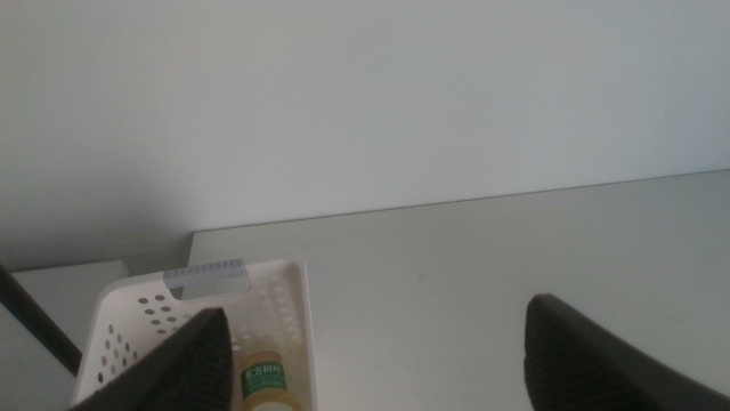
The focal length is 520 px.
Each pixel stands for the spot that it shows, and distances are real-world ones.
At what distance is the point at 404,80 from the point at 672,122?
13.35 inches

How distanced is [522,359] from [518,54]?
31.9 centimetres

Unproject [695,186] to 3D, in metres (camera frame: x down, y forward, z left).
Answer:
(-0.025, 0.681, -0.433)

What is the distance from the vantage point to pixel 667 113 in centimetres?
62.1

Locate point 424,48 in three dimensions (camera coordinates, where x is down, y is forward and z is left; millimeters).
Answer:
(-163, 539, -62)

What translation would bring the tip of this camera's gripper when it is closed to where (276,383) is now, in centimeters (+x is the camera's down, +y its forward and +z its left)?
(13.6, 36.9, 8.7)

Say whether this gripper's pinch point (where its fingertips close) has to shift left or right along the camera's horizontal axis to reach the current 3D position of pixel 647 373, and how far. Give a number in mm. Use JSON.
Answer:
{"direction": "right", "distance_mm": 40}

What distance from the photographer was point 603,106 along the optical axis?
1.995ft

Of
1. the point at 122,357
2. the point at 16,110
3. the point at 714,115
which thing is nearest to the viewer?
the point at 122,357

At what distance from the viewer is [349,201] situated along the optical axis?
0.69 metres

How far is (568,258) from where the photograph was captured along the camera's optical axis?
0.62 metres

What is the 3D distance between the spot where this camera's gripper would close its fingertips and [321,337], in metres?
0.47

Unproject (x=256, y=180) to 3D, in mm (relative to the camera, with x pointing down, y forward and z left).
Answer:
(-31, 659, 139)

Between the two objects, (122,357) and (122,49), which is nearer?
(122,357)

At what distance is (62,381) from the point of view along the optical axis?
1.857 ft

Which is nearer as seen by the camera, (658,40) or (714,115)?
(658,40)

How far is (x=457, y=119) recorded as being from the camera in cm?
60.7

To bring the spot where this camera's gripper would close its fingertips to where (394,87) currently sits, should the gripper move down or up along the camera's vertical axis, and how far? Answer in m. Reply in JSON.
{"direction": "up", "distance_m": 0.162}

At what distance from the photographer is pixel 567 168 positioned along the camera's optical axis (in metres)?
0.67

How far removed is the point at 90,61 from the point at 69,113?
77 millimetres

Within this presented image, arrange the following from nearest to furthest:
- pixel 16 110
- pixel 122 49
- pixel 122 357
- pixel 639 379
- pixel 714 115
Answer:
1. pixel 639 379
2. pixel 122 357
3. pixel 122 49
4. pixel 16 110
5. pixel 714 115

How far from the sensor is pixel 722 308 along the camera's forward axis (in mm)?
551

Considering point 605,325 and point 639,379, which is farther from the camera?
point 605,325

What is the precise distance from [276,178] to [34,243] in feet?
1.16

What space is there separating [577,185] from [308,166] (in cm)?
36.1

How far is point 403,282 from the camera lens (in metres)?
0.62

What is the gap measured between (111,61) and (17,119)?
0.461 feet
